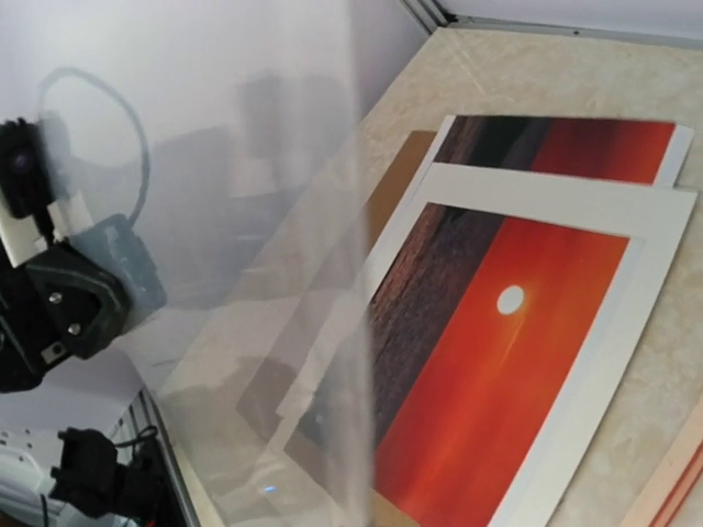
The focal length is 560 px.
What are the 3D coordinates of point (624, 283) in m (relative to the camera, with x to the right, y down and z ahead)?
(0.212, 0.015, 0.401)

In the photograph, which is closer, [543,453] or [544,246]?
[543,453]

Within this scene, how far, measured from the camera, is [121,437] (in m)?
0.812

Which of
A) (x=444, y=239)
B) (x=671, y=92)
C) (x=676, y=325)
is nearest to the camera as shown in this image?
(x=676, y=325)

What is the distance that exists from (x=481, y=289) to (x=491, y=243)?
0.049 metres

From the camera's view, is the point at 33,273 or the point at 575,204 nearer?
the point at 33,273

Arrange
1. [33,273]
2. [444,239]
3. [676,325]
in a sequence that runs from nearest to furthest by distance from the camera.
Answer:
[33,273]
[676,325]
[444,239]

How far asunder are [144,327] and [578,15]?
0.573 m

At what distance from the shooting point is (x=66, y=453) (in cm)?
56.4

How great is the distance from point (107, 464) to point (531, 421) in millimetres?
470

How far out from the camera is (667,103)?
0.454 metres

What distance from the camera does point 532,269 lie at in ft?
1.530

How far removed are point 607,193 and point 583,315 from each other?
0.115m

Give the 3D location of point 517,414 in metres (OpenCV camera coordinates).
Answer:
(0.130, 0.114, 0.407)

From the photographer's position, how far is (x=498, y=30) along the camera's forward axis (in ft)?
2.269

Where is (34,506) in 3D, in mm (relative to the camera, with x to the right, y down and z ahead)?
(-515, 402, 812)

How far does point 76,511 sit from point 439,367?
0.647m

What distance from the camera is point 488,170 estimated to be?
56.6 centimetres

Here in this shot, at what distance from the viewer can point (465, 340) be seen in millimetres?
477

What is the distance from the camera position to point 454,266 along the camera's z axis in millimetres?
531

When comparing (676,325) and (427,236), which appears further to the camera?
(427,236)

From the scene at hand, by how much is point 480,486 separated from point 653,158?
0.305 meters

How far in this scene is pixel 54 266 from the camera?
281 mm
